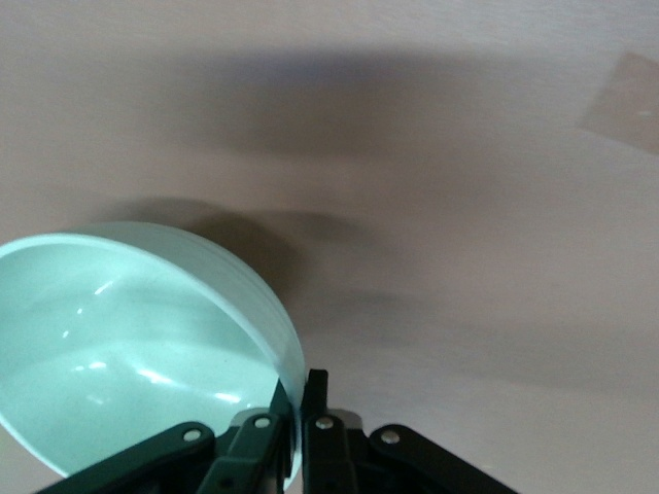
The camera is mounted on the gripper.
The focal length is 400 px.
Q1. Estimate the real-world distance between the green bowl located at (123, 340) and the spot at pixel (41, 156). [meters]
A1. Around 0.09 meters.

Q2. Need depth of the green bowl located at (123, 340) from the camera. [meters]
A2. 0.18 meters or so.

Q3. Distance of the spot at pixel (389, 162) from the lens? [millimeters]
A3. 146 millimeters from the camera.

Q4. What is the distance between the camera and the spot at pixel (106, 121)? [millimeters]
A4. About 159 millimeters from the camera.

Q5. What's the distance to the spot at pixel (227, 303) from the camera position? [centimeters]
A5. It's roughly 12 centimeters from the lens.

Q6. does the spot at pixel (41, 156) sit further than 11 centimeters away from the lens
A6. yes

